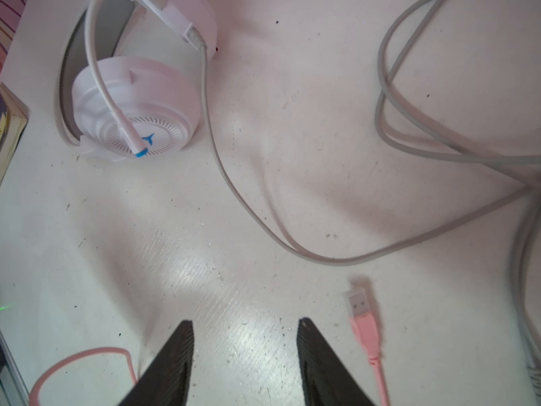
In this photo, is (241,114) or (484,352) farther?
(241,114)

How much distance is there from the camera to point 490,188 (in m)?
0.162

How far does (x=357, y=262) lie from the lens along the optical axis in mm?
178

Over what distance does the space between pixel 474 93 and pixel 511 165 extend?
0.049 metres

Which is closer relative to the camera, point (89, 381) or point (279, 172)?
point (279, 172)

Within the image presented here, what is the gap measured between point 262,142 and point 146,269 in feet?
0.583

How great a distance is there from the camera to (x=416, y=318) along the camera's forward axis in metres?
0.168

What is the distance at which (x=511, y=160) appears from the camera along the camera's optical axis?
15.9 cm

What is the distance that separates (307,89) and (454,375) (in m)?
0.217

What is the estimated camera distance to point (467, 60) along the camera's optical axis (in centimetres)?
17.1

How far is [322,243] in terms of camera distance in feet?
0.618

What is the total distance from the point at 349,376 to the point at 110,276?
0.284 meters

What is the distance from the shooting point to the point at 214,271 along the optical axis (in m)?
0.213

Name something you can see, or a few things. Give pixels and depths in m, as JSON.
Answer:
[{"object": "USB plug", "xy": [361, 313], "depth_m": 0.167}, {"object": "white headphones", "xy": [134, 105], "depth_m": 0.151}]

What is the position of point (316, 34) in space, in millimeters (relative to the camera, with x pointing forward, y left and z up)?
(202, -39, 137)

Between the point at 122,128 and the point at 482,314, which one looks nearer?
the point at 122,128

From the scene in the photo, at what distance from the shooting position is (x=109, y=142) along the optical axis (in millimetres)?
173

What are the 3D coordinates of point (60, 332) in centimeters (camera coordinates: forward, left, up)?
(27.2, 27.8, -16.1)
